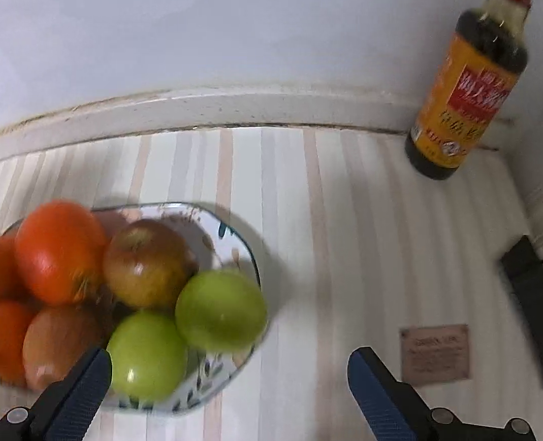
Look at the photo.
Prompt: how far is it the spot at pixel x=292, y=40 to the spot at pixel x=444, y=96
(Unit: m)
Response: about 0.135 meters

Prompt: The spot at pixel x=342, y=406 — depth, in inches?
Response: about 7.9 inches

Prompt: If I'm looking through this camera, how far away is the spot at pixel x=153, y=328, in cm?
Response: about 16.9 centimeters

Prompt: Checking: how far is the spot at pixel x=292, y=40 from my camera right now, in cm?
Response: about 24.1 centimeters

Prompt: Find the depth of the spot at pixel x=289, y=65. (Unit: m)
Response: about 0.265 meters

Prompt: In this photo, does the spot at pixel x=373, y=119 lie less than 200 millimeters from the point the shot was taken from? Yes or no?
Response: no

